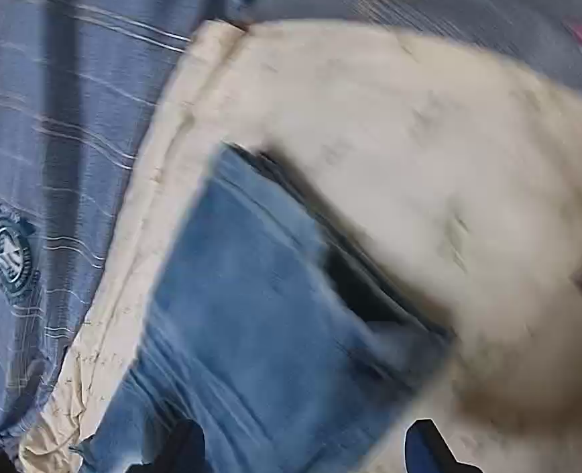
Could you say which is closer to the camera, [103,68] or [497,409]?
[497,409]

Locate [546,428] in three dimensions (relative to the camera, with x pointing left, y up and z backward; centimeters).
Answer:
(-7.8, -5.4, -9.6)

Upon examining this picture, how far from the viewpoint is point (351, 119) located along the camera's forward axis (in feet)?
0.602

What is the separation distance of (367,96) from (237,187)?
0.077 meters

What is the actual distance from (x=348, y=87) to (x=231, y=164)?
0.070 metres

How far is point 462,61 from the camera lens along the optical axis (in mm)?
145

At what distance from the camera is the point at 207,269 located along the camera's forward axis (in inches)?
8.66

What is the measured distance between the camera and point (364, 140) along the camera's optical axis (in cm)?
17.4

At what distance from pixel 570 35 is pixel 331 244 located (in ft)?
0.423

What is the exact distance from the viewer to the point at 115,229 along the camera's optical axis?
51.2cm

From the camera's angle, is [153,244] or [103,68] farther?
[103,68]

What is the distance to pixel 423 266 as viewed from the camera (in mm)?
140

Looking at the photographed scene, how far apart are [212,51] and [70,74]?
24.1cm

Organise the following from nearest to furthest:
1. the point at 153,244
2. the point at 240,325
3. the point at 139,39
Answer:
1. the point at 240,325
2. the point at 153,244
3. the point at 139,39

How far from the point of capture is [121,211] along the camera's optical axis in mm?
501

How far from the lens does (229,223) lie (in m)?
0.206

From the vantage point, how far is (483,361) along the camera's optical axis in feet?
0.379

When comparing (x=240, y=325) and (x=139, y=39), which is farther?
(x=139, y=39)

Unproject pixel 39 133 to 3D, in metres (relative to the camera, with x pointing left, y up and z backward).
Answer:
(0.332, 0.152, -0.464)

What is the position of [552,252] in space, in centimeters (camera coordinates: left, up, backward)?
(-7.9, -0.2, -10.7)

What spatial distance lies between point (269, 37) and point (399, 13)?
0.136 m

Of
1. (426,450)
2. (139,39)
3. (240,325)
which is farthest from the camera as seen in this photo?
(139,39)

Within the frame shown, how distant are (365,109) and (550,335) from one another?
12.2 centimetres
